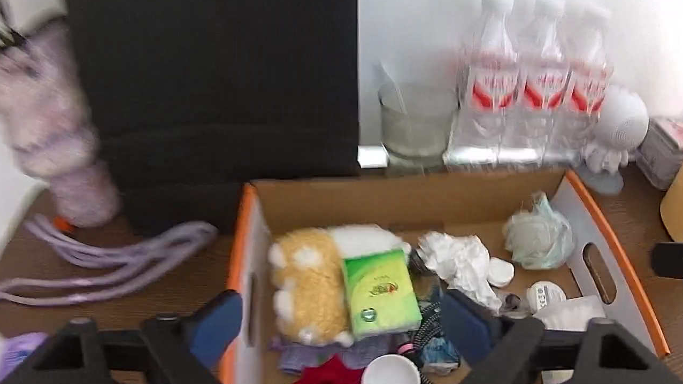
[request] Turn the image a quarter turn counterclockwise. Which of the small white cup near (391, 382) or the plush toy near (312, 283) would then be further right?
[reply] the small white cup
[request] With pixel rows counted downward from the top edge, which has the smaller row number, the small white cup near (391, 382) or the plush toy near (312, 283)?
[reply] the plush toy
